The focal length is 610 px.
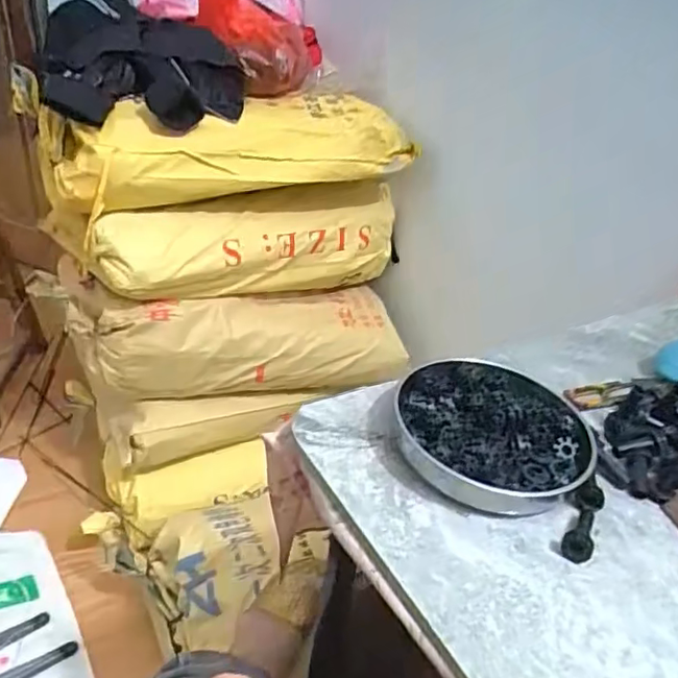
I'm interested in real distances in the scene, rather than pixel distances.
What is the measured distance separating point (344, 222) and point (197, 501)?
630mm

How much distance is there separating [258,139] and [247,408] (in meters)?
0.51

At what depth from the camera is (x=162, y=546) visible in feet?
3.42

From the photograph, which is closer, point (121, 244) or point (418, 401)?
point (418, 401)

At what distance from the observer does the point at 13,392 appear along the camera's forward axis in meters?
1.67

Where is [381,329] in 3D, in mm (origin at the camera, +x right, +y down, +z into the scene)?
(91, -21, 1319)

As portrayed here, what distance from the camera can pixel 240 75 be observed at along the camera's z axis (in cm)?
109.2

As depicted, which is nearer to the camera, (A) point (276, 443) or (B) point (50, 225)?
(A) point (276, 443)

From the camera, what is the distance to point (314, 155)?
1.09 metres

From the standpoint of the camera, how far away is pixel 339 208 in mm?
1205

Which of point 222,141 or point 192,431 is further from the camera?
point 192,431

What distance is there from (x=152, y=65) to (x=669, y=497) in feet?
3.42

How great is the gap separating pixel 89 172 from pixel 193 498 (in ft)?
2.13

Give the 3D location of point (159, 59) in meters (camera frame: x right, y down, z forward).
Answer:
(-0.314, -0.488, 1.066)

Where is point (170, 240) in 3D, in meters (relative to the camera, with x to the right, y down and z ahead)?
(-0.293, -0.171, 1.060)

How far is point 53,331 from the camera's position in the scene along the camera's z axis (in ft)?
5.76

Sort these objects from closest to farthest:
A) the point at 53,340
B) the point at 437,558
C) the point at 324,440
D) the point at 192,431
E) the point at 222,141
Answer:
1. the point at 437,558
2. the point at 324,440
3. the point at 222,141
4. the point at 192,431
5. the point at 53,340

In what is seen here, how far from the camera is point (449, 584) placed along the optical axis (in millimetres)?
347

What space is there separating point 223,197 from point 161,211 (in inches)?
4.84

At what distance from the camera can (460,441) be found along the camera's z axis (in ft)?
1.37

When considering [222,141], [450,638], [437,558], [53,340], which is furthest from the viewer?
[53,340]

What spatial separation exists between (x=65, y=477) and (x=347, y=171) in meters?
0.91

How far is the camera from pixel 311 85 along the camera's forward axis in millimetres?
1194
